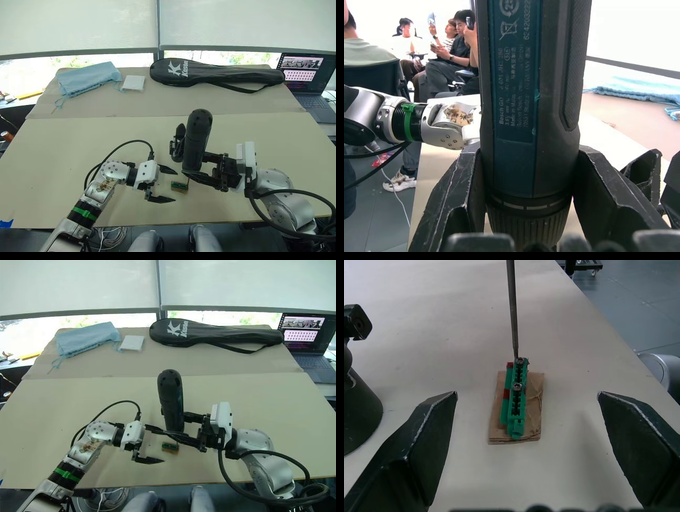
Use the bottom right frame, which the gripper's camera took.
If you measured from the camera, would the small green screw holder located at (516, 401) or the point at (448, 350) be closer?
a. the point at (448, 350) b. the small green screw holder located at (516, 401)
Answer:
b
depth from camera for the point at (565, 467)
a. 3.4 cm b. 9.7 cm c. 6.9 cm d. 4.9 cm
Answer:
b
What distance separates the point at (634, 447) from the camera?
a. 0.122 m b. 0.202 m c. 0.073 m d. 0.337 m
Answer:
c
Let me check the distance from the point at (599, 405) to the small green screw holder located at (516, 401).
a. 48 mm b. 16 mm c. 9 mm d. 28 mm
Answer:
a
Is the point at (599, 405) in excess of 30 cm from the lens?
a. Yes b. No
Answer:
b
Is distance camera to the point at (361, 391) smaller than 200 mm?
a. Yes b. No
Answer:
a
